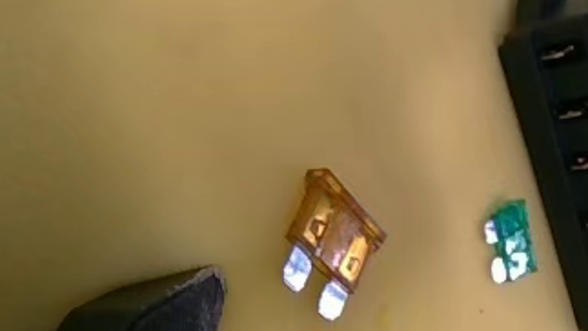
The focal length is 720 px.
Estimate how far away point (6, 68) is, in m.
0.077
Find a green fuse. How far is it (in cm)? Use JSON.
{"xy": [510, 235], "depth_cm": 16.8}
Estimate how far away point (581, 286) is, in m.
0.203
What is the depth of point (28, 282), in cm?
7.6
